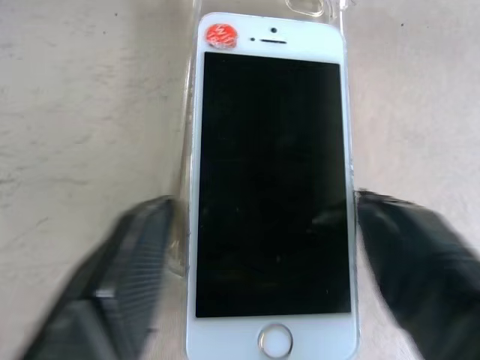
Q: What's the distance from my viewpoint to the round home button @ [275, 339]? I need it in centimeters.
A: 9.0 centimeters
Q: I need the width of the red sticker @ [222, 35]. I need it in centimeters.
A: 1.1 centimeters
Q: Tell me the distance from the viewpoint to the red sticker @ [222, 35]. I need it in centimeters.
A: 10.2 centimeters
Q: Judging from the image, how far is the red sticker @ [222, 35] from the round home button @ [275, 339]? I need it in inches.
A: 4.0 inches
